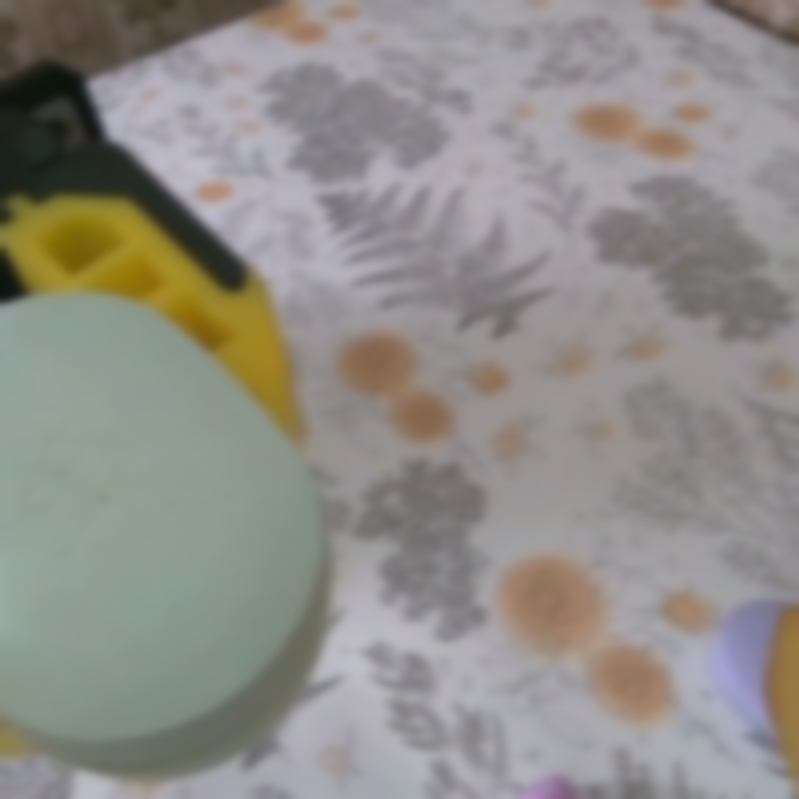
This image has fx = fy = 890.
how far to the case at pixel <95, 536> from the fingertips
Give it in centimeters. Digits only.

3.0

